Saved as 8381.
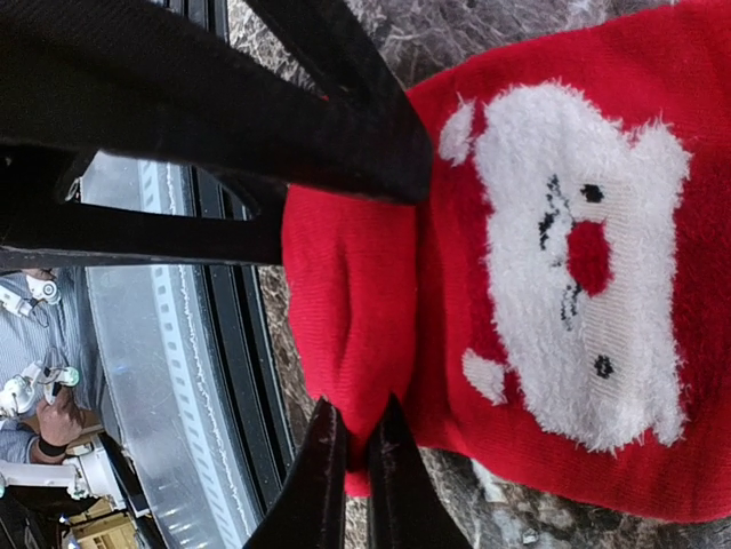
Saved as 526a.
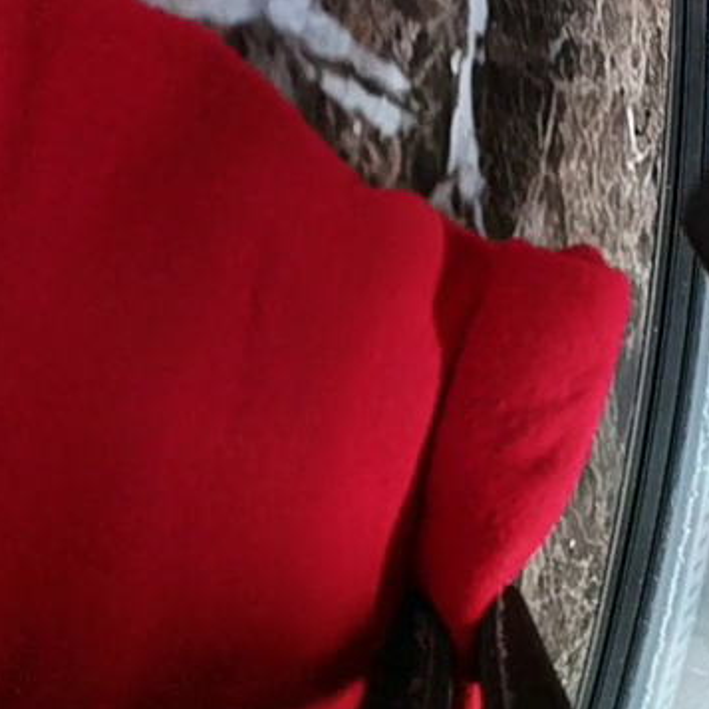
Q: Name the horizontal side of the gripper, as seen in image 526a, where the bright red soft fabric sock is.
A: Left
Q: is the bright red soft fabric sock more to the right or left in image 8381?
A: Right
